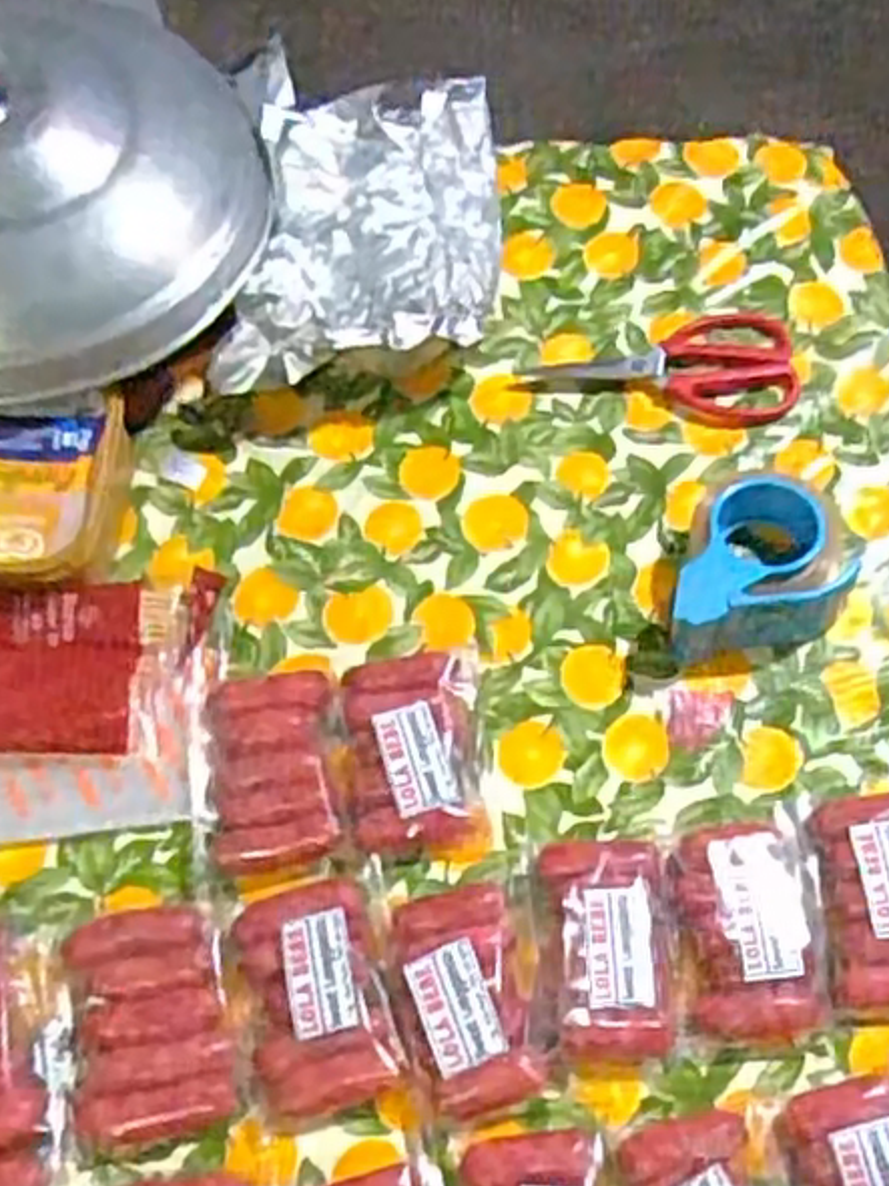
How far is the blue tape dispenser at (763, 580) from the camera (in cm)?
84.5
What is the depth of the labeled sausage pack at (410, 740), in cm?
79.4
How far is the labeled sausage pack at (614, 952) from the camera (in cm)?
74.4
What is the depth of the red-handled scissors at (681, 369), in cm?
94.6
